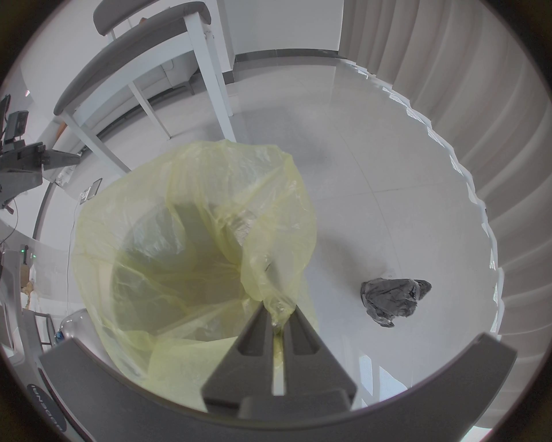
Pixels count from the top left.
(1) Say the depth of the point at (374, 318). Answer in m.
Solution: 0.217 metres.
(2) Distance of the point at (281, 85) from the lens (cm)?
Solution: 71.7 centimetres.
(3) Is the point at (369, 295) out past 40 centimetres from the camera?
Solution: No.
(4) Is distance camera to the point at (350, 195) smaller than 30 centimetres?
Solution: No.
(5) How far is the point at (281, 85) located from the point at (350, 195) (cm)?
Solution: 83.5 centimetres.
